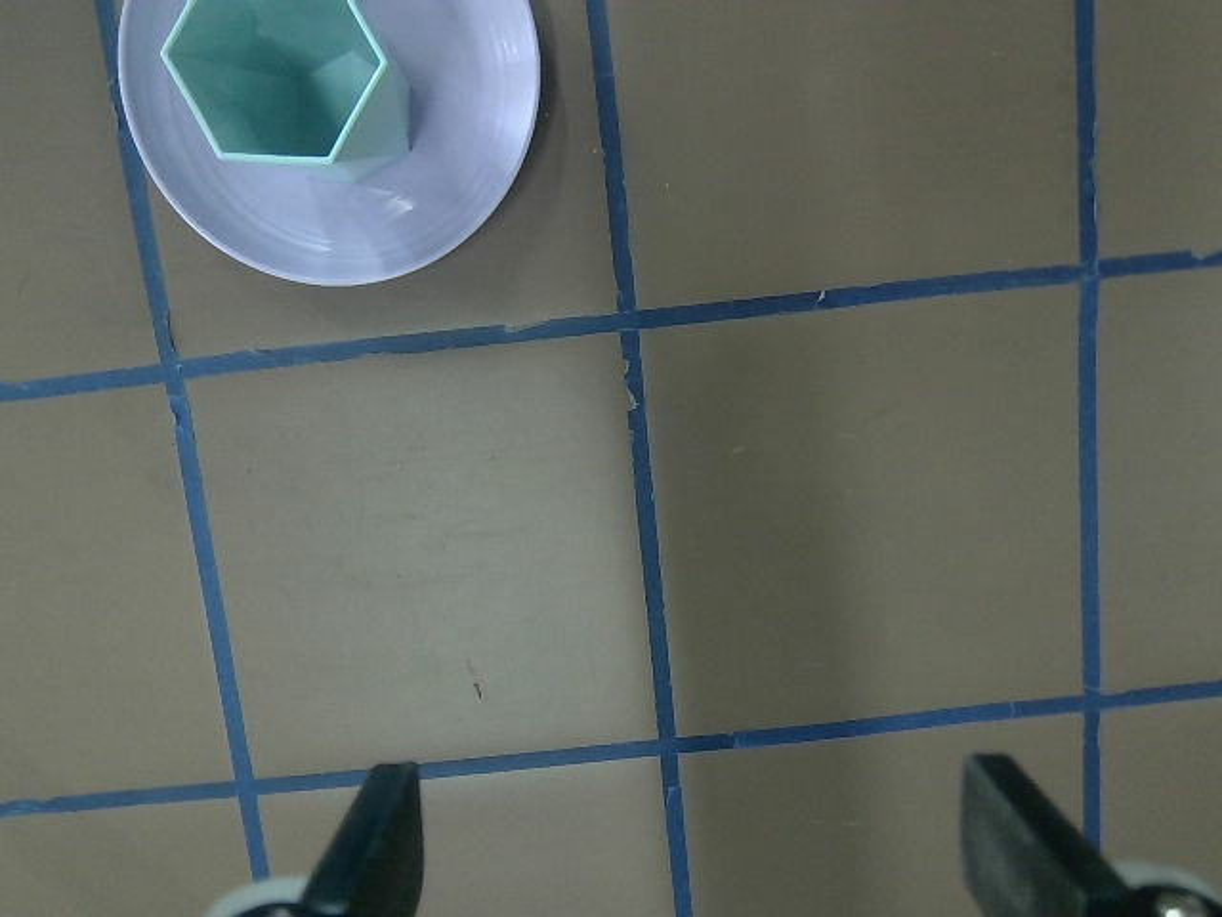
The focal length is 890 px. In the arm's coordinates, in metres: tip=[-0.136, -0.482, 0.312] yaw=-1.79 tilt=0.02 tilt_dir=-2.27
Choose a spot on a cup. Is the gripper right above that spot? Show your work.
Cup: at (283, 77)
Spot straight below the gripper: (635, 496)
Gap right in the image ~ -0.166 m
Gap up in the image ~ 0.214 m
Image right, in the arm's axes = (cos(yaw), sin(yaw)) = (cos(-1.79), sin(-1.79)) = (-0.217, -0.976)
Image up, in the arm's axes = (-sin(yaw), cos(yaw)) = (0.976, -0.217)
Move = gap right * image right + gap up * image up = -0.166 * (-0.217, -0.976) + 0.214 * (0.976, -0.217) = (0.245, 0.116) m
New position = tip + move = (-0.136, -0.482) + (0.245, 0.116) = (0.109, -0.366) m
Length of the move = sqrt(0.245**2 + 0.116**2) = 0.271 m
Lined up (within 0.02 m)? 0.271 >= 0.02, so no
